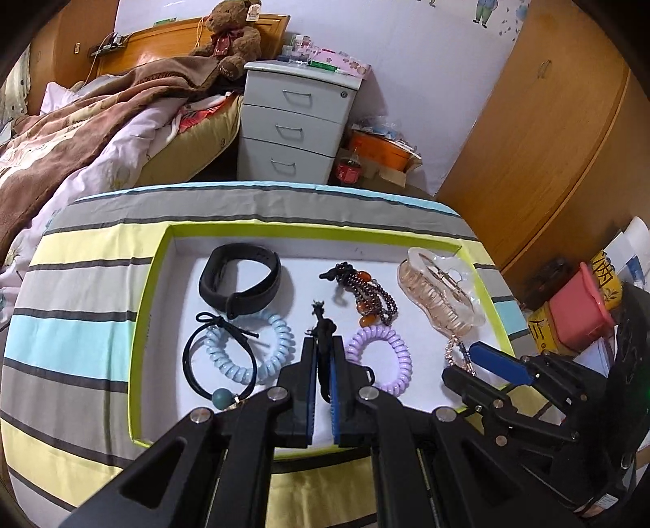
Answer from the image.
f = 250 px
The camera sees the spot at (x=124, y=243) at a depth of 173 millimetres.
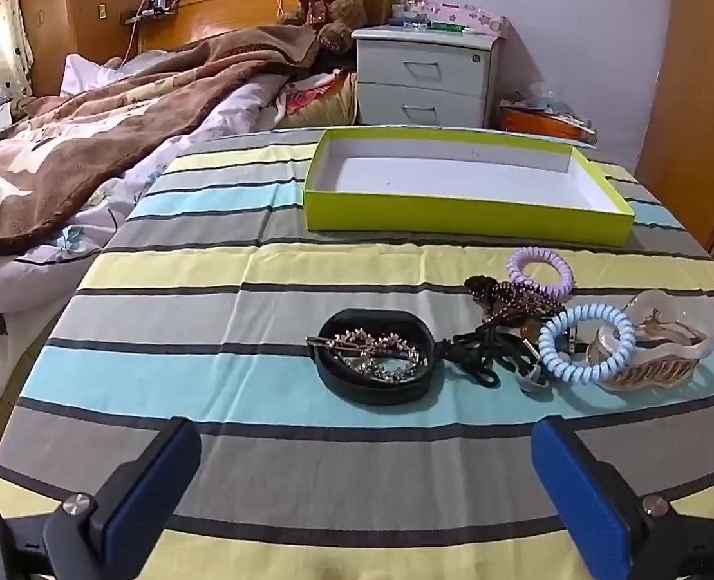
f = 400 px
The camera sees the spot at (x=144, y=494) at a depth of 75 millimetres.
